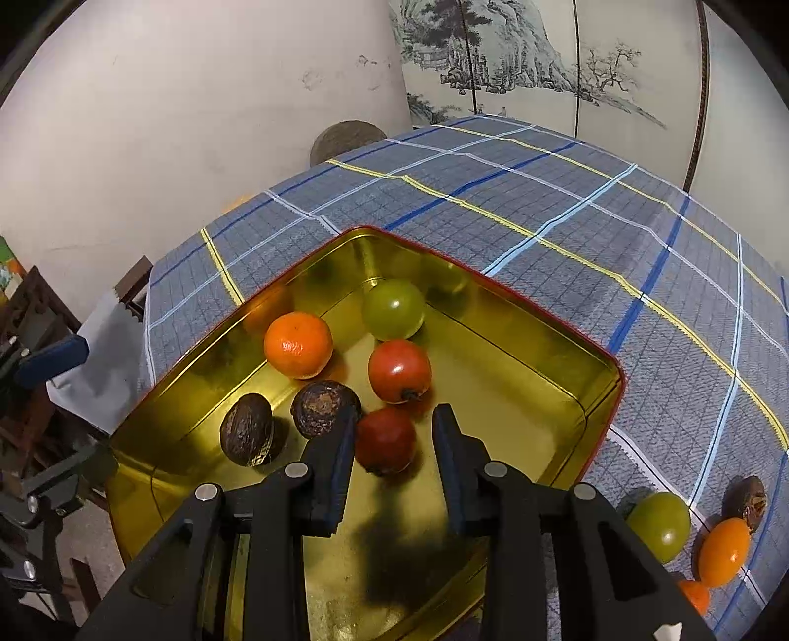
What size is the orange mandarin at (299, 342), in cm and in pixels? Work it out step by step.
True size ≈ 3.8 cm
Opposite edges: (281, 373), (315, 315)
Size in pixels = √((315 − 281)² + (373 − 315)²) = 67 px
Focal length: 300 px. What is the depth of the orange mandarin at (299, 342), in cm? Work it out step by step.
Distance = focal length × true size / size in pixels = 300 × 3.8 / 67 = 17.0 cm
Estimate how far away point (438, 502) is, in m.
0.125
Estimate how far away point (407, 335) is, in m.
0.168
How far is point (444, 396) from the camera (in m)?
0.157
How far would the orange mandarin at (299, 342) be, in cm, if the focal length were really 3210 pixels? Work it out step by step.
Distance = focal length × true size / size in pixels = 3210 × 3.8 / 67 = 182.1 cm
